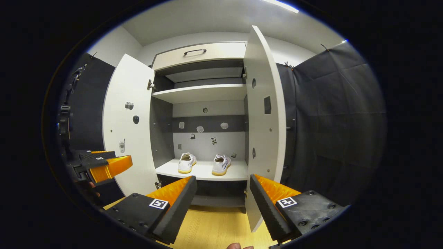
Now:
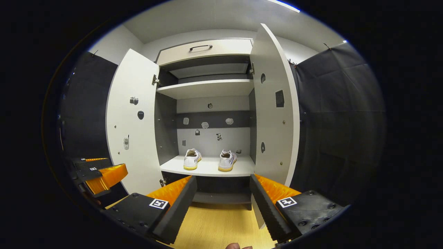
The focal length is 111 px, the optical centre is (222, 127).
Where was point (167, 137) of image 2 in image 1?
[163, 141]
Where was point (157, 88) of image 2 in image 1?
[153, 92]
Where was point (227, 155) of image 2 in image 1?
[221, 160]
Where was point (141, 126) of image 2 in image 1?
[136, 130]
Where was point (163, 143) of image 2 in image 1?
[159, 147]
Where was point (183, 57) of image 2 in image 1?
[178, 62]
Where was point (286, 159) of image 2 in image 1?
[272, 166]
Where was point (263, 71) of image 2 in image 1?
[254, 76]
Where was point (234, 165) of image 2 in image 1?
[228, 169]
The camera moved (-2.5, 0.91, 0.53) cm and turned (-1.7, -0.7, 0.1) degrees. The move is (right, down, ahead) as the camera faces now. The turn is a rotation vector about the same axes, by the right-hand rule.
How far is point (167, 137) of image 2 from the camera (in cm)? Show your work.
In image 1: (163, 141)
Lens distortion: too large to triangulate
Estimated depth ≈ 59.3 cm
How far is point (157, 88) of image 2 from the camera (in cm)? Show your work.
In image 1: (153, 92)
Lens distortion: too large to triangulate
Estimated depth ≈ 46.0 cm
